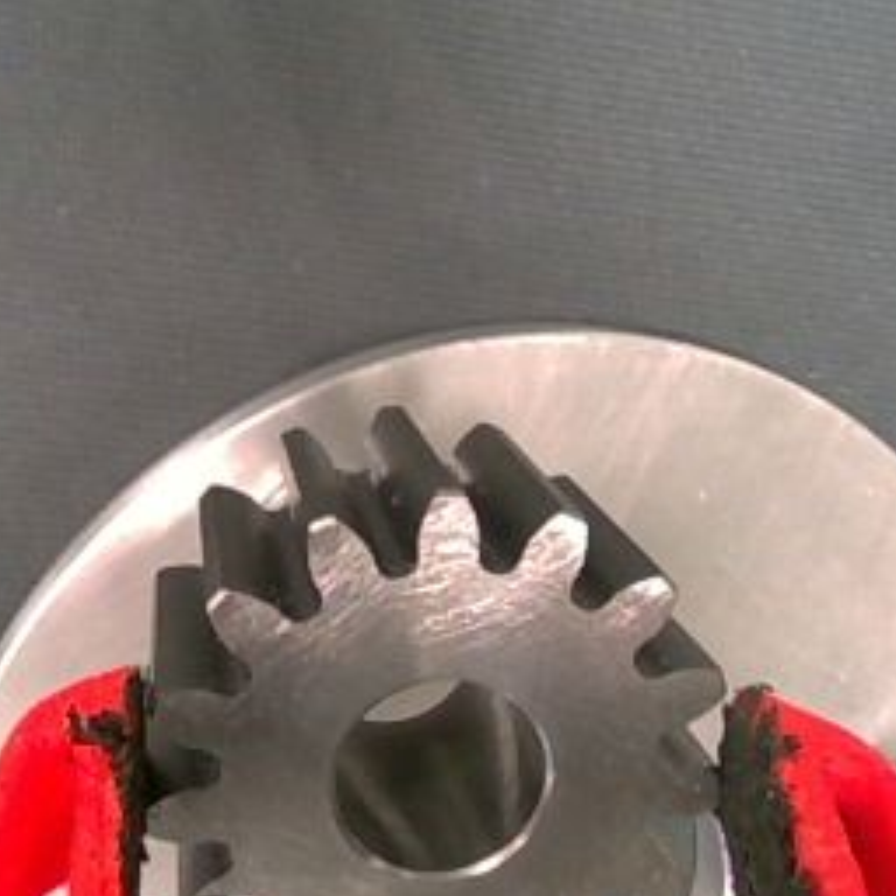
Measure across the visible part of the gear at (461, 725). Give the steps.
Real size ≈ 3.9 cm
Endpoints: (156, 713), (691, 735)
Apparent size = sqrt((691 - 156)^2 + (735 - 713)^2) = 535 px
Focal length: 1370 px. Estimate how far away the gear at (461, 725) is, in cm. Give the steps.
Depth = focal length * real size / apparent size = 1370 * 3.9 / 535 = 10.0 cm
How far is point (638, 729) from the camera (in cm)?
9.6
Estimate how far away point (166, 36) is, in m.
0.142
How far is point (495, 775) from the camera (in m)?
0.101
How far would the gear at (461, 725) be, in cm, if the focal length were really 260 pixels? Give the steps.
Depth = focal length * real size / apparent size = 260 * 3.9 / 535 = 1.9 cm
